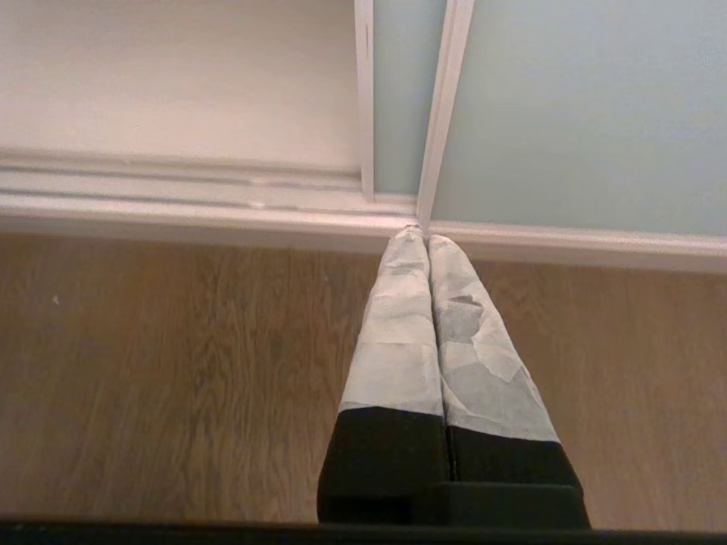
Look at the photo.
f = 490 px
**Question:** distance from the spot at x=288, y=272 to the spot at x=602, y=78?
[A] 13 cm [B] 51 cm [C] 25 cm
**Answer:** B

**Question:** Work out how far the spot at x=650, y=337 is from the camera's viewpoint.
[A] 146 cm [B] 75 cm [C] 38 cm
**Answer:** B

**Question:** Estimate, in the real 3D scene, the distance from the spot at x=650, y=337 to the spot at x=638, y=481.
[A] 69 cm [B] 39 cm [C] 22 cm
**Answer:** C

